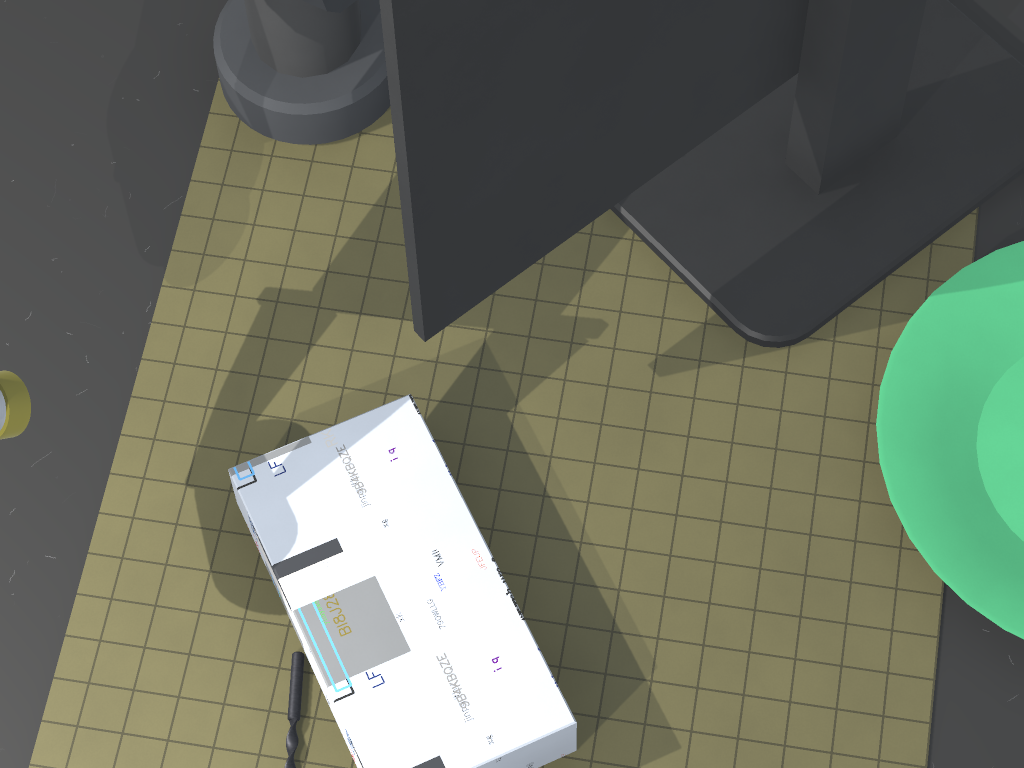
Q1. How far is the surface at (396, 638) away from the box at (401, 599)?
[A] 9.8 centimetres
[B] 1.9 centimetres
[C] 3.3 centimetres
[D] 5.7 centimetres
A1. B

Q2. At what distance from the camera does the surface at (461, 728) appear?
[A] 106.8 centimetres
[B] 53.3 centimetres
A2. A

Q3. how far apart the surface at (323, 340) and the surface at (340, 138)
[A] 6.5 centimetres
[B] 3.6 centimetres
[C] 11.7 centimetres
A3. C

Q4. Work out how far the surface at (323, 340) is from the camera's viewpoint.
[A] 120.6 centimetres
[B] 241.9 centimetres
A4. A

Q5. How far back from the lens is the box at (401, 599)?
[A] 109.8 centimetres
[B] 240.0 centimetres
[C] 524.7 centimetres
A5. A

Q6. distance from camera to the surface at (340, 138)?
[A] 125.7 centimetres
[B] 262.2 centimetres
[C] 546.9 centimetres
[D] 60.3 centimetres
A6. A

